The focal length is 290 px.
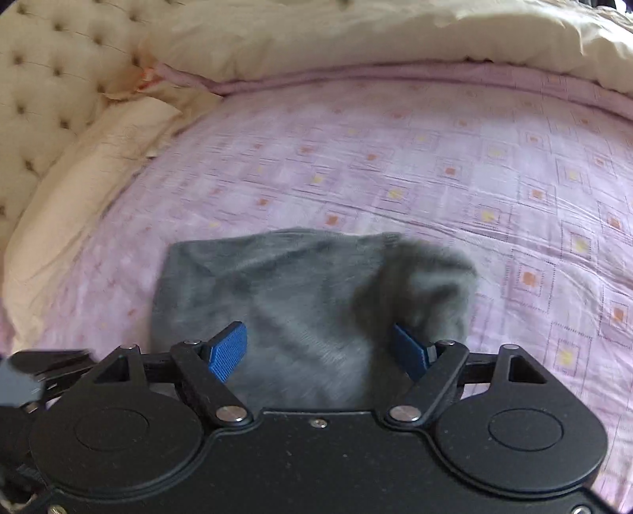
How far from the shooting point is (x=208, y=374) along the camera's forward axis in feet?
0.239

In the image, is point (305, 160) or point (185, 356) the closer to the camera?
point (185, 356)

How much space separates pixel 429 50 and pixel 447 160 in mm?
209

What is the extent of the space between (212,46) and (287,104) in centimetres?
28.4

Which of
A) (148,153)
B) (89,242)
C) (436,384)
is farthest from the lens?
(148,153)

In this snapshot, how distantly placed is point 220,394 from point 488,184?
24.3 centimetres

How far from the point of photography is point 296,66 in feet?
1.377

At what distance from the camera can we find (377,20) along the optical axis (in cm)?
31.8

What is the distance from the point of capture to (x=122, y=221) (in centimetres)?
38.9

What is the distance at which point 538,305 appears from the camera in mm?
150

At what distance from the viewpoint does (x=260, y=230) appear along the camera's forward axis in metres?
0.263

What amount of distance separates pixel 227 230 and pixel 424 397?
253mm

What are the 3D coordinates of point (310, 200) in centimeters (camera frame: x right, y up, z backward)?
(-0.9, 5.6, -26.7)

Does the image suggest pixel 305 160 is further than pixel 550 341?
Yes

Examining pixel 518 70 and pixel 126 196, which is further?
pixel 126 196

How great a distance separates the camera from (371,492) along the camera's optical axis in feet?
0.122

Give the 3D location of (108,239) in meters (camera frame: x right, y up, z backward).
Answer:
(-0.335, 0.034, -0.376)

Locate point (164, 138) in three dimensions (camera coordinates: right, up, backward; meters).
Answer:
(-0.321, 0.254, -0.509)

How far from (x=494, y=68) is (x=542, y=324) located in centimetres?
34.5

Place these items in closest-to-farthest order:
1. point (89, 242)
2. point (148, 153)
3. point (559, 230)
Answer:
1. point (559, 230)
2. point (89, 242)
3. point (148, 153)

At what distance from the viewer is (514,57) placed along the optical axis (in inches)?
10.06

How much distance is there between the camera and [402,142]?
0.908 feet

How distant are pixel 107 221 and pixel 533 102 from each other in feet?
2.212
